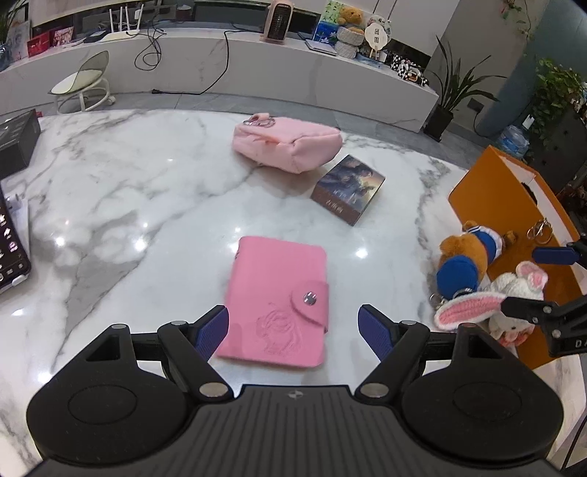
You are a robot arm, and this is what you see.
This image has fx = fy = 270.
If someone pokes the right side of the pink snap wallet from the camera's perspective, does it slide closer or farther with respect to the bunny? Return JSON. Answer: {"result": "farther"}
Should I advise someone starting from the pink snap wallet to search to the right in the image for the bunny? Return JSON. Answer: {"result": "yes"}
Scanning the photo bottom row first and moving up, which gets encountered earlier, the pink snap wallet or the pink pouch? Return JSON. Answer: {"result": "the pink snap wallet"}
